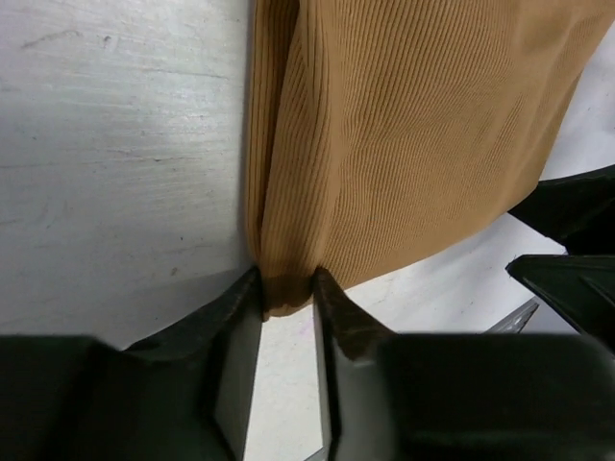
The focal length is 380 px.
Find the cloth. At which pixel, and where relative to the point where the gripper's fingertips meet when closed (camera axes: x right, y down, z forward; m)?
(404, 125), offset (0.044, -0.057, -0.010)

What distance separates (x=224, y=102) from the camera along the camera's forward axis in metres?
0.10

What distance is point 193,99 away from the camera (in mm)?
98

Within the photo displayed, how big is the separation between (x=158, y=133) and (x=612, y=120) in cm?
44.1

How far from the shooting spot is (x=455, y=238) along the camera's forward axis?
210mm

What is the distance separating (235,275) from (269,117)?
0.203 ft

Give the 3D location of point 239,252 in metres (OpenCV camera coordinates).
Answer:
(-0.022, 0.007, 0.139)

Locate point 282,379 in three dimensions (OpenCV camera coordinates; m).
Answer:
(-0.010, 0.084, 0.217)

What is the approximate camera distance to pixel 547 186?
0.26 metres

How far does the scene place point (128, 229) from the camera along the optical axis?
4.17 inches

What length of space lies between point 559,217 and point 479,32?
19.3 cm

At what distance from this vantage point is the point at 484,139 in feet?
0.57

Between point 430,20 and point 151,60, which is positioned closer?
point 151,60

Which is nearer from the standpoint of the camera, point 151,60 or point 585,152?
point 151,60

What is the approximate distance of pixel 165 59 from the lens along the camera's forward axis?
0.09 metres

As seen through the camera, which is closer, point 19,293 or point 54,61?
point 54,61

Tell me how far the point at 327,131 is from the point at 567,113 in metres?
0.26

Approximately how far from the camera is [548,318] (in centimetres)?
71.3
